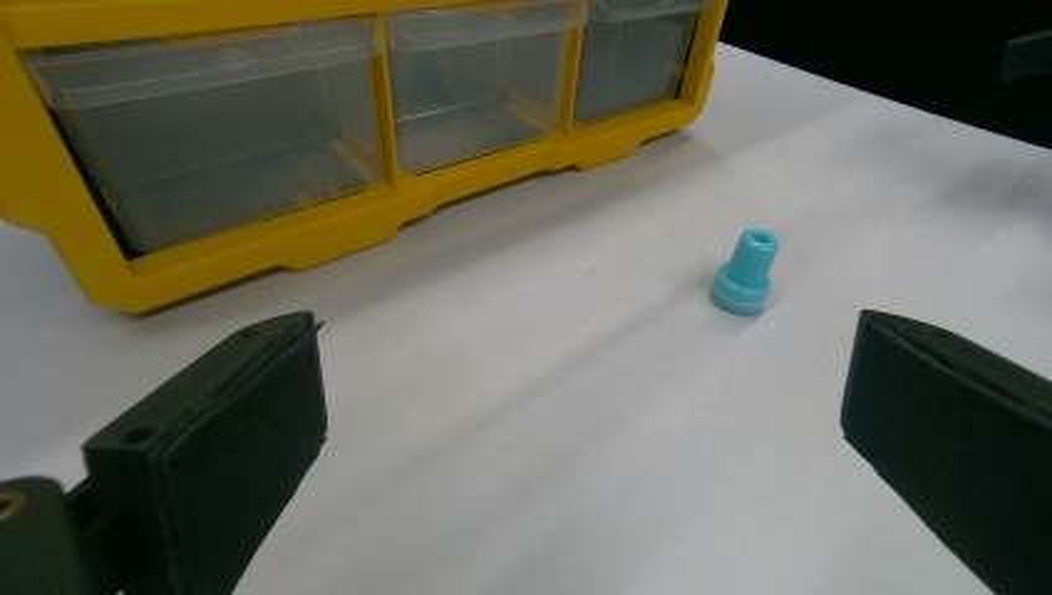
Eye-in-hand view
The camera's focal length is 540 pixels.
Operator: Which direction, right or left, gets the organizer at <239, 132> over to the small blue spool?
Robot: Right
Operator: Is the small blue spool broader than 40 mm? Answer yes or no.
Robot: No
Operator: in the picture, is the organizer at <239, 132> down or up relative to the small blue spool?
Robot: Up
